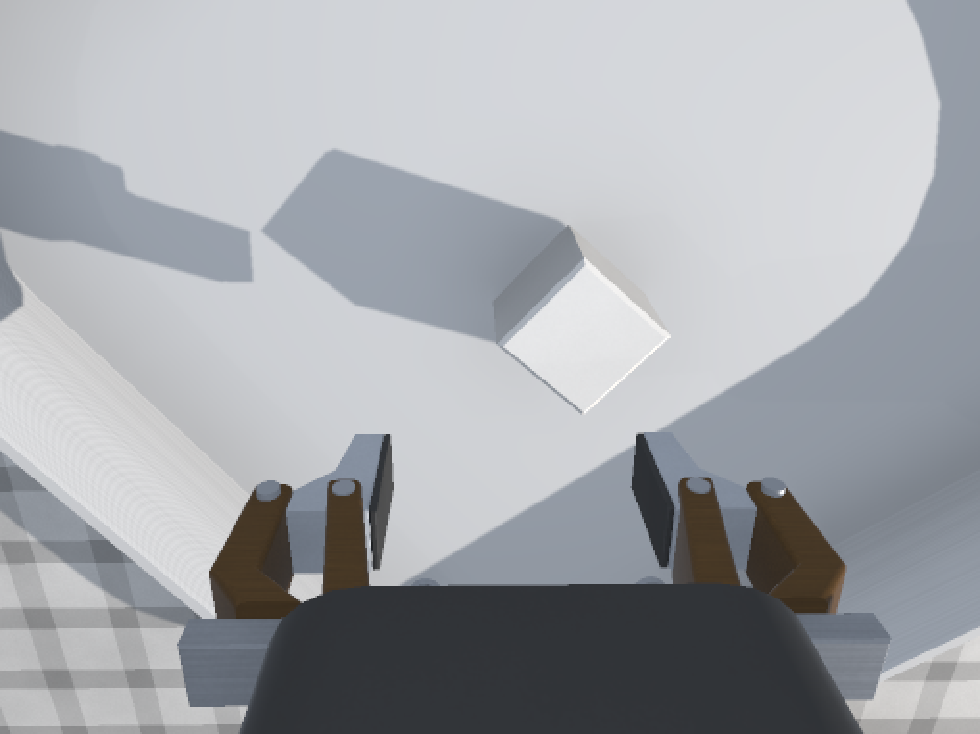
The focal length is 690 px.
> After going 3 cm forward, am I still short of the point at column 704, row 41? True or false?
True
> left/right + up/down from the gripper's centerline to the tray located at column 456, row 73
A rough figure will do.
Needs 1 cm to the left and 9 cm up to point at the tray located at column 456, row 73.
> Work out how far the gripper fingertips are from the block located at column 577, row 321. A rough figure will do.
That's about 4 cm.
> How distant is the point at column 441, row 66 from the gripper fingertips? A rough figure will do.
The gap is 10 cm.
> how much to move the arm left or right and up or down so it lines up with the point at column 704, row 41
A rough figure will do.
Move the gripper 5 cm to the right and 9 cm up.
